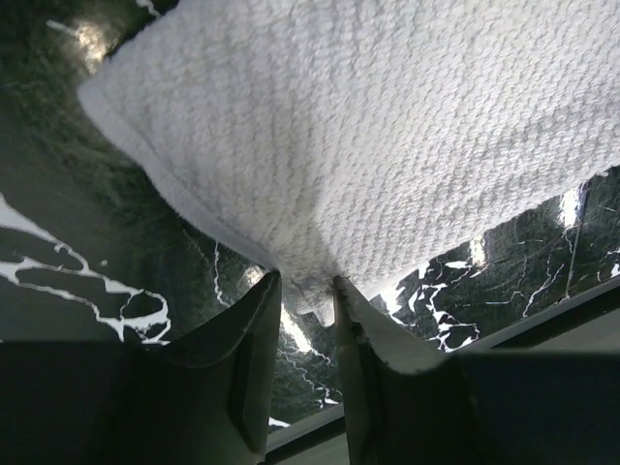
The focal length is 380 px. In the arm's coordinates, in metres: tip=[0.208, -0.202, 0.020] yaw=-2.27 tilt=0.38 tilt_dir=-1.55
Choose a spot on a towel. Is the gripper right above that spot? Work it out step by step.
Towel: at (347, 138)
Going straight down, the gripper lands at: (303, 276)
Gap right in the image ≈ 0.014 m
Gap up in the image ≈ 0.058 m
Image right, in the arm's axes = (cos(yaw), sin(yaw)) = (cos(-2.27), sin(-2.27)) = (-0.644, -0.765)
Image up, in the arm's axes = (-sin(yaw), cos(yaw)) = (0.765, -0.644)
Move = gap right × image right + gap up × image up = 0.014 × (-0.644, -0.765) + 0.058 × (0.765, -0.644) = (0.035, -0.048) m
New position = tip + move = (0.208, -0.202) + (0.035, -0.048) = (0.243, -0.250) m
Distance to move = √(0.035² + (-0.048)²) = 0.059 m
Lined up (within 0.02 m)? 0.059 ≥ 0.02, so no
